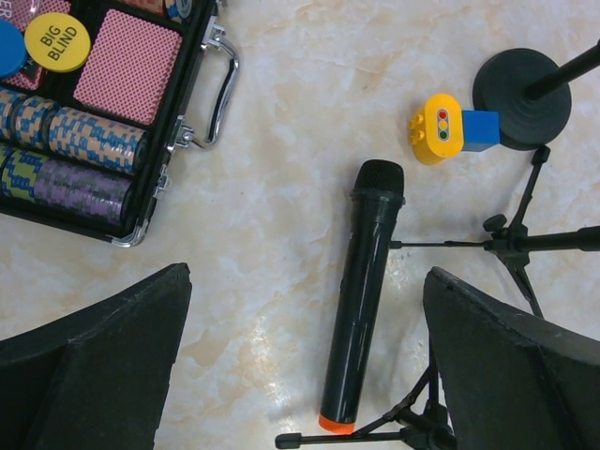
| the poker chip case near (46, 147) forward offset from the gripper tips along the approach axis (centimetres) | 17.8 |
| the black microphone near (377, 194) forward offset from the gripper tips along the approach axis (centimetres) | 16.6 |
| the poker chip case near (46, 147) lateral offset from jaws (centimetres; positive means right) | -21.0 |
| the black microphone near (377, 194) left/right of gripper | right |
